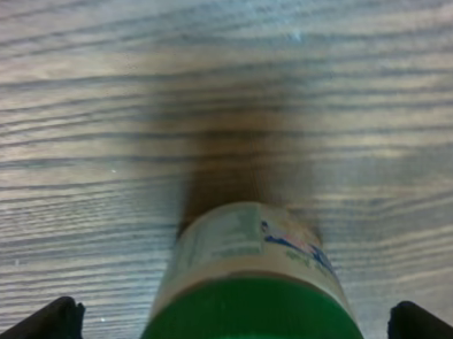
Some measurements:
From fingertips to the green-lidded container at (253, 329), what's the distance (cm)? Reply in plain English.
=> The green-lidded container at (253, 329) sits 1.5 cm from the gripper's fingertips.
